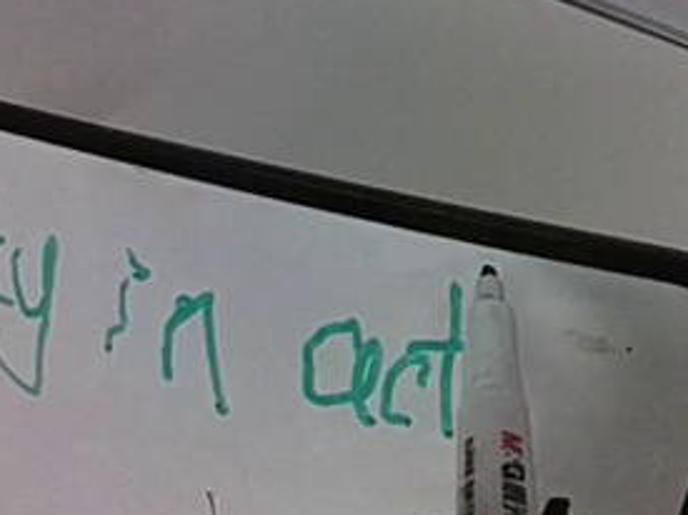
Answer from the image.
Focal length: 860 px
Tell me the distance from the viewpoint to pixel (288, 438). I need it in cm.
approx. 18.0 centimetres
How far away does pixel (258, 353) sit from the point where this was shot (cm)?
approx. 17.6 centimetres
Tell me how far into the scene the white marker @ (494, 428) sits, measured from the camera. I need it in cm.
approx. 10.4 centimetres
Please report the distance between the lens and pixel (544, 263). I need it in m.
approx. 0.151 metres
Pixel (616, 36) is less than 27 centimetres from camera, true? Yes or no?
no
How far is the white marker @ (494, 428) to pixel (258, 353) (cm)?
approx. 8.0 centimetres
